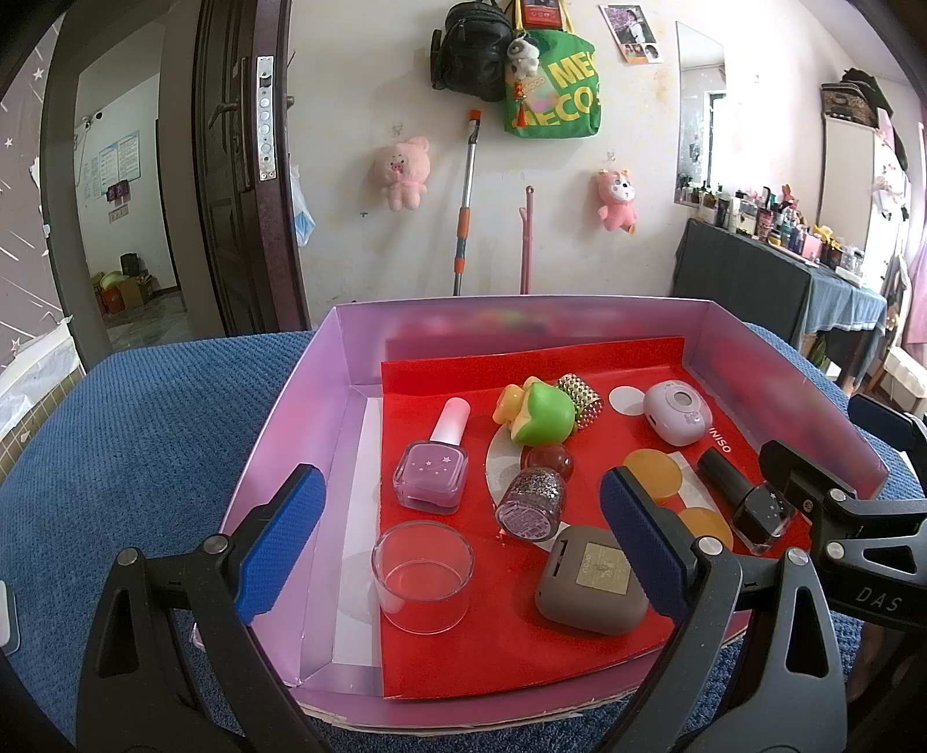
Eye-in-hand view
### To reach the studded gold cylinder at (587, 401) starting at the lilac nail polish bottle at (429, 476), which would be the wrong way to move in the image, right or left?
left

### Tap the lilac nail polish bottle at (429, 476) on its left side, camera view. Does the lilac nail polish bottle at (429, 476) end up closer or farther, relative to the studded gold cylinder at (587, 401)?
closer

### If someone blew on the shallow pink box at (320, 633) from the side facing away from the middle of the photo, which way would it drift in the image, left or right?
right

